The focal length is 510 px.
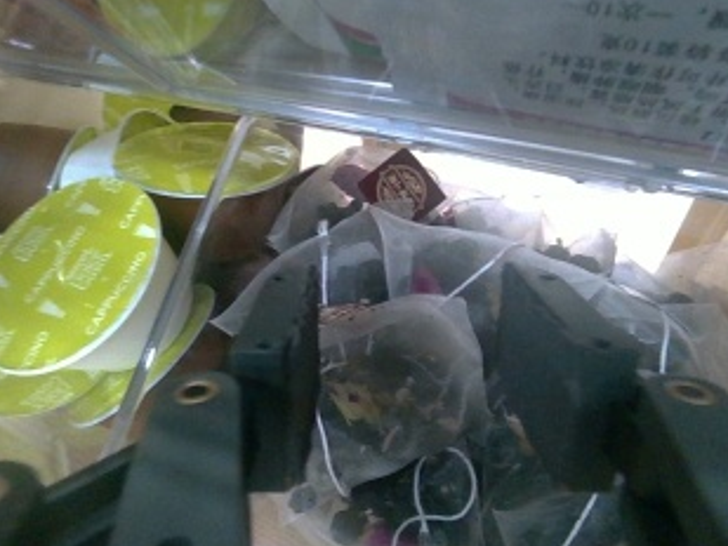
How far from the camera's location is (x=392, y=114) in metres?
0.09

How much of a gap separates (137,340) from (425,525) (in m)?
0.08

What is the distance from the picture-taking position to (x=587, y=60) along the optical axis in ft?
0.20

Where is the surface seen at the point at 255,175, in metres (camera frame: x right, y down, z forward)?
(-0.030, -0.027, 0.143)

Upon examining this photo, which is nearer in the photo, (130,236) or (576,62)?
(576,62)

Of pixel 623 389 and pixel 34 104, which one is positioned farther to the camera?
pixel 34 104

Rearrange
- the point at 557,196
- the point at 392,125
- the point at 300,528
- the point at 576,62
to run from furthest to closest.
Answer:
1. the point at 557,196
2. the point at 300,528
3. the point at 392,125
4. the point at 576,62

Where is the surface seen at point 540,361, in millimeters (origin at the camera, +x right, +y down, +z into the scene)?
(28, 14, 80)

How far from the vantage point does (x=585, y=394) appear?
0.224ft

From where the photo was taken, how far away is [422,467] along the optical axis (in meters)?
0.12

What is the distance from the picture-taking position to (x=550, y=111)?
2.86 inches

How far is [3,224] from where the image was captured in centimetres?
16.9

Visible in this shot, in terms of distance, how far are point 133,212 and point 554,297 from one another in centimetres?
10.0

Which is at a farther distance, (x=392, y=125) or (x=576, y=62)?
(x=392, y=125)

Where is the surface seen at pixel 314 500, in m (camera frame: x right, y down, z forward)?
(-0.011, 0.051, 0.114)

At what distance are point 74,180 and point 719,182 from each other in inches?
6.64

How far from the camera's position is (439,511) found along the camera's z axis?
0.380ft

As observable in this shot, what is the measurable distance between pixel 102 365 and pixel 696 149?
0.12 metres

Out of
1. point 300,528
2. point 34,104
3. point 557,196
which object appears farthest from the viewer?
point 34,104

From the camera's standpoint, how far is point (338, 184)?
14.8 centimetres

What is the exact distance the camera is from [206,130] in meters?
0.16

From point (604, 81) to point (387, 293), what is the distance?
0.08 meters
